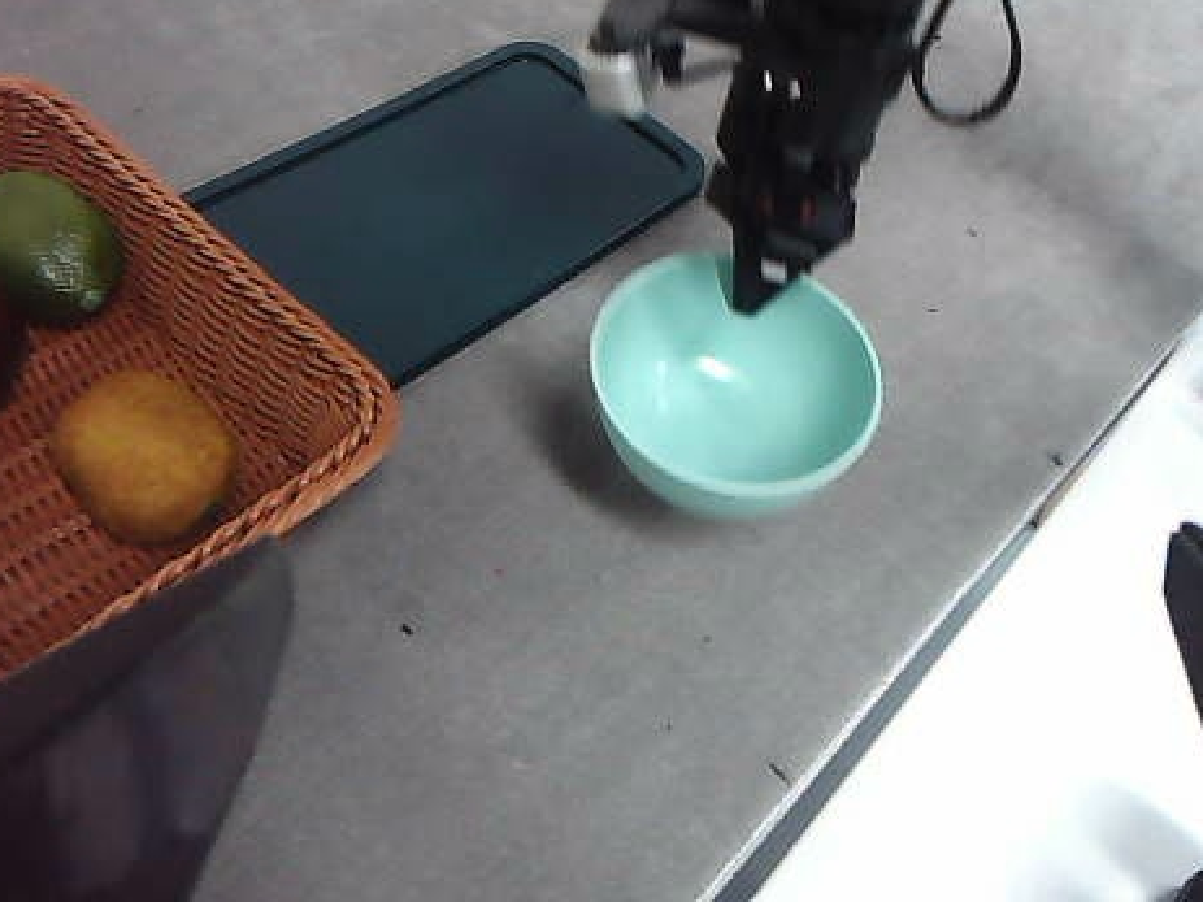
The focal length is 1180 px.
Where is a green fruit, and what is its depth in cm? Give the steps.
Position in the image: (42, 243)
Edge pixels: (2, 283), (87, 198)
Span in the image = sqrt((87 - 2)**2 + (283 - 198)**2) = 120 px
Real span ~ 4.9 cm
Depth = focal length * real span / span in the image = 1180 * 4.9 / 120 = 48.2 cm
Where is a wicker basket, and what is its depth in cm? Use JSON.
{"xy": [271, 357], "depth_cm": 50.0}
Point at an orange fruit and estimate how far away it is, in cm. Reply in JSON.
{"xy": [144, 453], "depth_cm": 45.0}
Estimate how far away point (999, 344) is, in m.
0.644
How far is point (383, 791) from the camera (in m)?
0.434
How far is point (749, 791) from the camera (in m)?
0.457
